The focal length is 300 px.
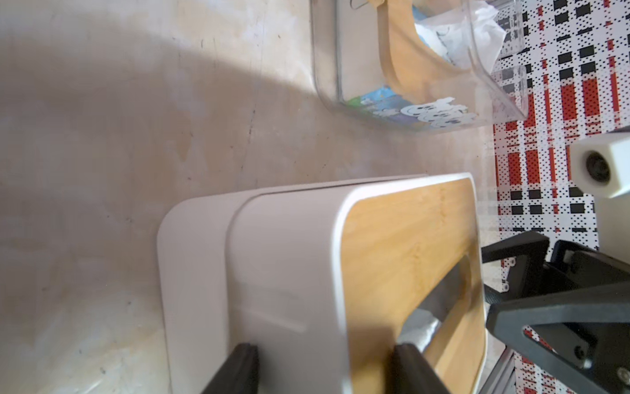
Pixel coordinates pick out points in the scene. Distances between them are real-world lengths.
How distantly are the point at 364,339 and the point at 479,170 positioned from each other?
54.2 cm

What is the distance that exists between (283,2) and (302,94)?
0.057m

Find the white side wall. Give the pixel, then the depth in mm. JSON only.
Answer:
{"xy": [284, 276], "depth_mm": 81}

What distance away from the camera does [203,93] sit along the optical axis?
15.5cm

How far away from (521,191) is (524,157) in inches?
2.70

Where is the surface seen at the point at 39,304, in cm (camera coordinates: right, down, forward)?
(-9.6, 3.5, 10.7)

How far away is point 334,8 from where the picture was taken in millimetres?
237

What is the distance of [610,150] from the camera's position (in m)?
0.162

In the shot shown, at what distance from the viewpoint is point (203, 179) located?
0.499 feet

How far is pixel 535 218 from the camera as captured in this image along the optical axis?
2.035 feet

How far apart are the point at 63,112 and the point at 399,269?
0.135 m

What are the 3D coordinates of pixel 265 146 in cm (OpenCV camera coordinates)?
(-3.0, -2.9, 18.1)

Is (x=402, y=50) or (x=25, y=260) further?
(x=402, y=50)

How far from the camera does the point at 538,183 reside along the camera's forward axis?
61.7 centimetres

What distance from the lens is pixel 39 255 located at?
107mm

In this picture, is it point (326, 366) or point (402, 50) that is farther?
point (402, 50)

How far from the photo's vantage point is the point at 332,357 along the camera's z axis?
0.072m

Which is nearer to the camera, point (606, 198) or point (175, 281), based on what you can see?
point (175, 281)
